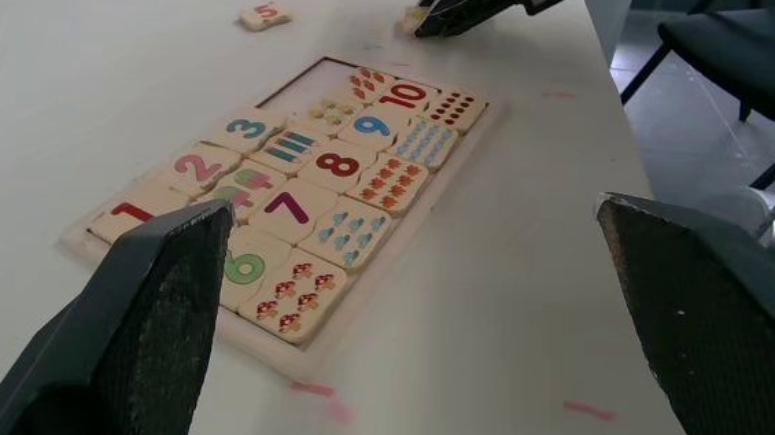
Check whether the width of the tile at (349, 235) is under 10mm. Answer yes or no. No.
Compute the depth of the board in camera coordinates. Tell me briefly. Around 258mm.
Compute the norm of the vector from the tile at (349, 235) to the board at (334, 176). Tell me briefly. It's about 39mm.
